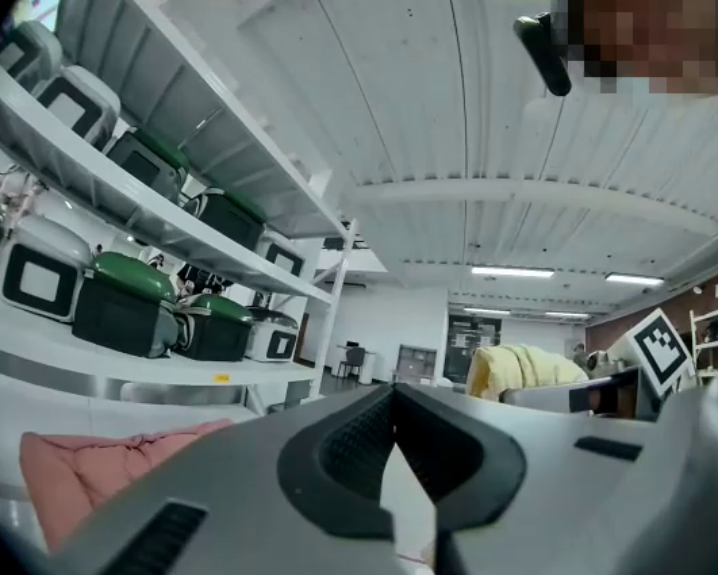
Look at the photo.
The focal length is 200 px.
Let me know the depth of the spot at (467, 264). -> Approximately 3.36 m
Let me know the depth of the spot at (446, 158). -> Approximately 1.55 m
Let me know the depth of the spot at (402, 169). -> Approximately 1.84 m
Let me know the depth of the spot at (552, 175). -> Approximately 1.23 m
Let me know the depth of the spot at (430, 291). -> Approximately 4.57 m
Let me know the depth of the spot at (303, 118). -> Approximately 1.37 m
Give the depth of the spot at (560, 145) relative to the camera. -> Approximately 0.95 m
